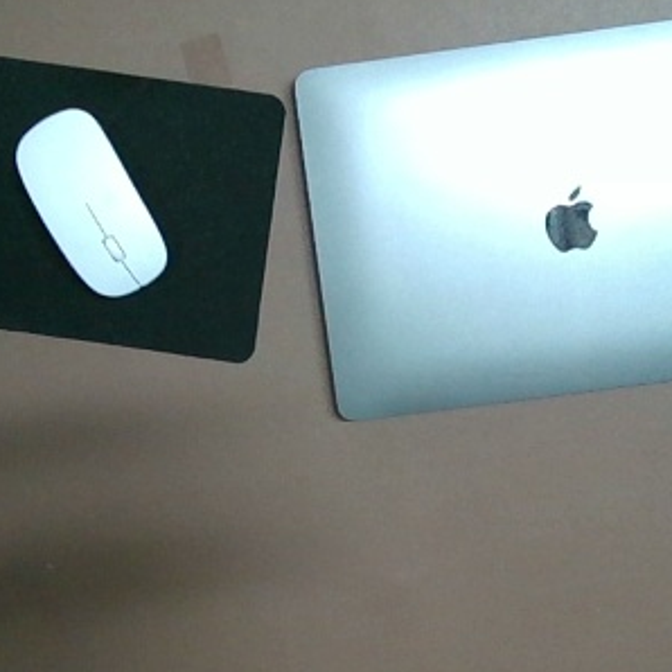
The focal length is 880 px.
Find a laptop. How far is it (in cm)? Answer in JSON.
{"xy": [560, 215], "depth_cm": 52.2}
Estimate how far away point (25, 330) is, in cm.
54.5
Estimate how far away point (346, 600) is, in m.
0.576
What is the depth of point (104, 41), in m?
0.512
